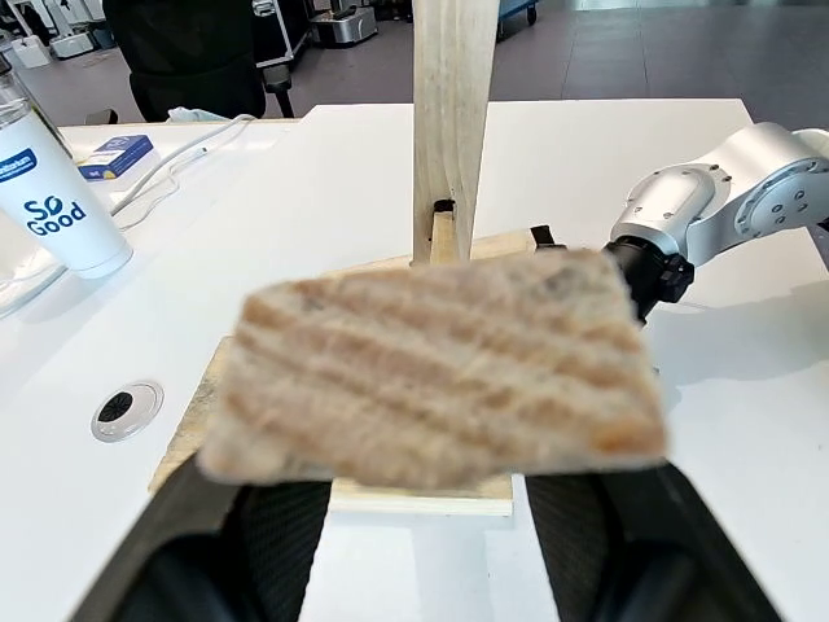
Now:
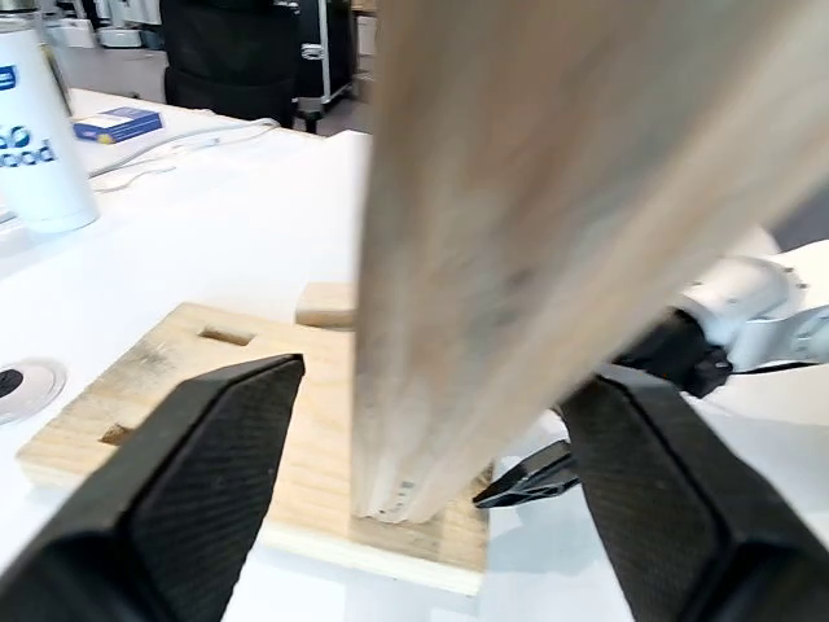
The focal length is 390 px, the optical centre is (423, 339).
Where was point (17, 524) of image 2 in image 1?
hidden
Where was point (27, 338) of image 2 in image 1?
[122, 368]
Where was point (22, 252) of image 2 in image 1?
[86, 299]
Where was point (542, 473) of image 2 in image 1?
hidden
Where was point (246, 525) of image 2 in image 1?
on the gripper
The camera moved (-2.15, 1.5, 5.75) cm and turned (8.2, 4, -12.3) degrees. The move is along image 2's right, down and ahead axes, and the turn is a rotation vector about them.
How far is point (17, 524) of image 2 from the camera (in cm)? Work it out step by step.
Match in image 1: hidden, so can't triangulate
Depth ≈ 18.4 cm
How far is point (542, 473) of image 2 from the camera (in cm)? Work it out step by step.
Match in image 1: hidden, so can't triangulate
Depth ≈ 18.7 cm
